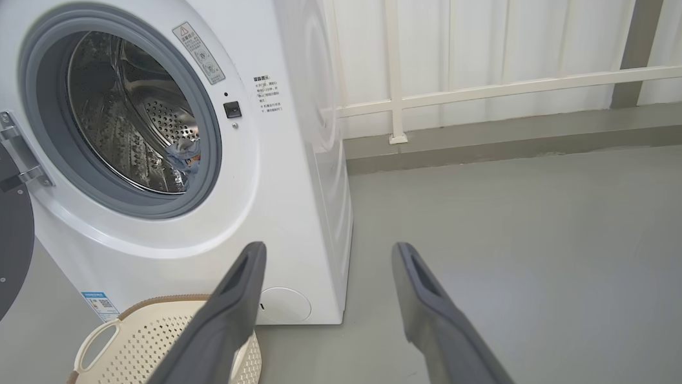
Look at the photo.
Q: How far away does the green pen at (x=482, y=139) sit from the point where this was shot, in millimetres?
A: not in frame
